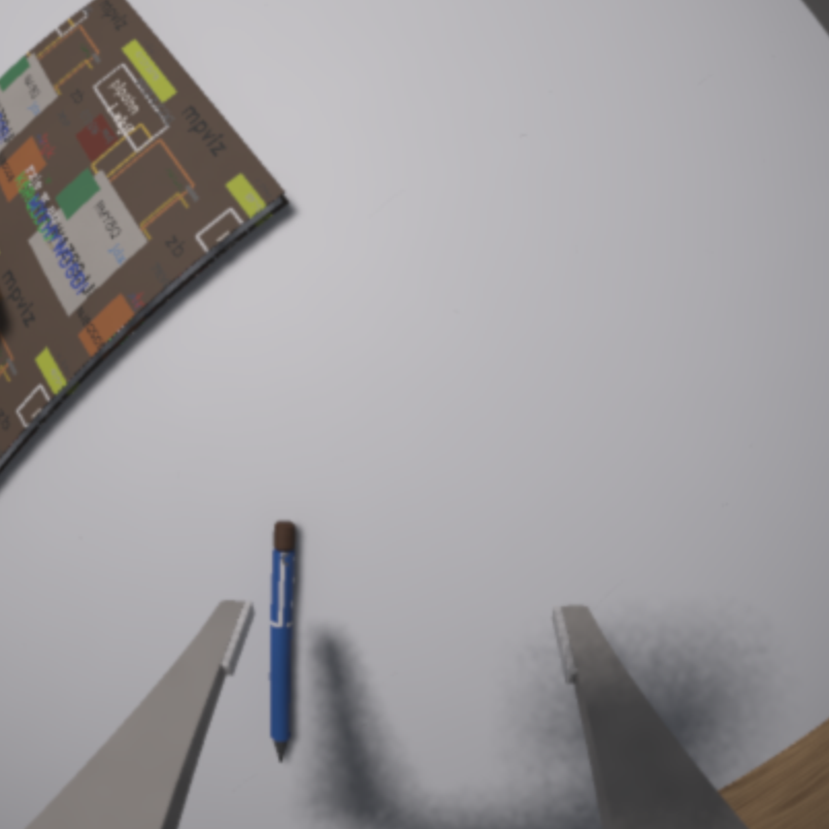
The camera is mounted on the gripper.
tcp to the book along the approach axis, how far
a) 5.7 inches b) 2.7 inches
b
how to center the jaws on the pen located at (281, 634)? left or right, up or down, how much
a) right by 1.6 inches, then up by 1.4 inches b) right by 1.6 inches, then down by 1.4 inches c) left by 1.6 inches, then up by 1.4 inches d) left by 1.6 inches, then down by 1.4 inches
d
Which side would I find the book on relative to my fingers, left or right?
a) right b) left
b
